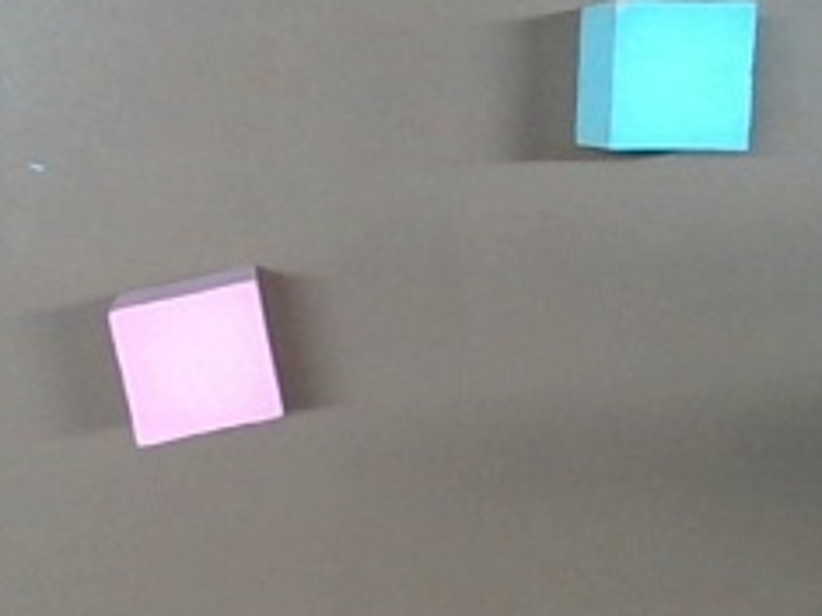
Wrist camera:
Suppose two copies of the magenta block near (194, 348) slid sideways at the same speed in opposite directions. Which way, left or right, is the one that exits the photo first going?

left

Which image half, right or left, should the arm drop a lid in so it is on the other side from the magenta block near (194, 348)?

right

